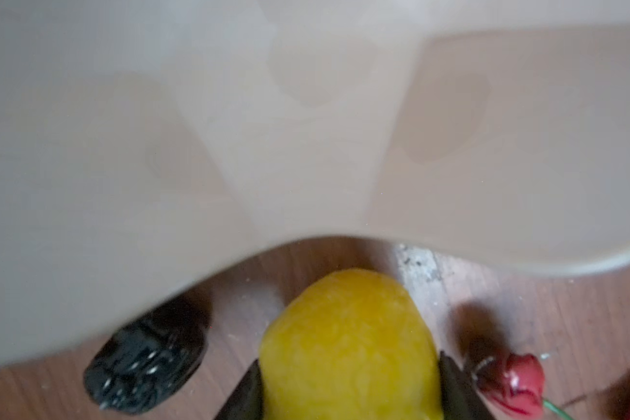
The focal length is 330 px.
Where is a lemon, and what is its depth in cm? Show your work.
Pixel: (347, 353)
Endpoints: (260, 367), (437, 367)
Size in pixels = 437 - 260 = 177 px
Real size ≈ 4.4 cm
Depth = focal length × real size / size in pixels = 330 × 4.4 / 177 = 8.2 cm
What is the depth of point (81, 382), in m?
0.122
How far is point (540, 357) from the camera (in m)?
0.136
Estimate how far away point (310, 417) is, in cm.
7.1
